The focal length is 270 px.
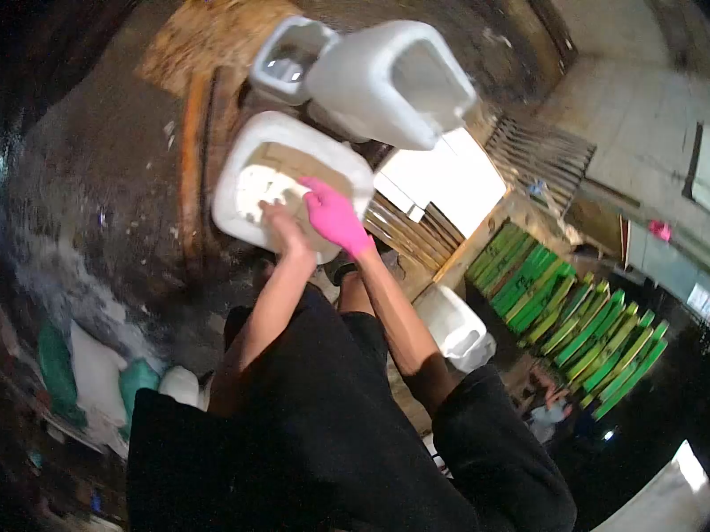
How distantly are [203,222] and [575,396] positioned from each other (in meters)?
3.698

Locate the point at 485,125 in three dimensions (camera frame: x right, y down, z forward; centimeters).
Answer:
(72.7, -80.3, 126.9)

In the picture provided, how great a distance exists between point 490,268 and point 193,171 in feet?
5.175

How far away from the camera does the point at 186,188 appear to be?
0.548 meters

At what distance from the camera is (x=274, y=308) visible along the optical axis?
36.6 centimetres

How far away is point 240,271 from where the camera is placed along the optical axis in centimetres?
125.9

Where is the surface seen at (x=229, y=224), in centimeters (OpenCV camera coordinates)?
(-20.4, -6.8, 40.9)

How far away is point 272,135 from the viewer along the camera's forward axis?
0.360 m

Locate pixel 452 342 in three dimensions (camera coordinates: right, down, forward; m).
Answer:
(0.512, 0.408, 1.347)

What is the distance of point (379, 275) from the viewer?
1.238ft

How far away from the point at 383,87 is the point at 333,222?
0.253 metres

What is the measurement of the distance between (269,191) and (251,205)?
5.1 cm

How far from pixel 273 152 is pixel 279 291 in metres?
0.318

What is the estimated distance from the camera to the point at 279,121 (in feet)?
1.173

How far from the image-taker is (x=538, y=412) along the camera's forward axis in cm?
295.2

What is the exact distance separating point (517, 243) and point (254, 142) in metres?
1.514

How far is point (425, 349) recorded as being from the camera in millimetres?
368

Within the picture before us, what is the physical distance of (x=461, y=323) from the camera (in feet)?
4.414
